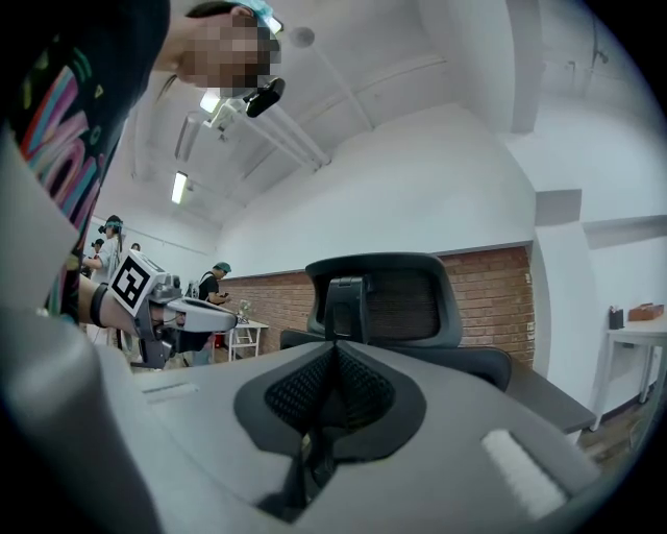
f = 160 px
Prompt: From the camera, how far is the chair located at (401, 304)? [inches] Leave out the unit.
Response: 9.3

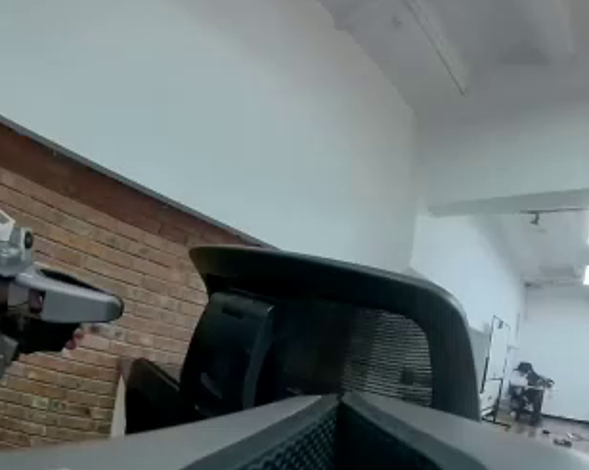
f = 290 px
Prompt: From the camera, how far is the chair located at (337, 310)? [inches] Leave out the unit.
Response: 8.1

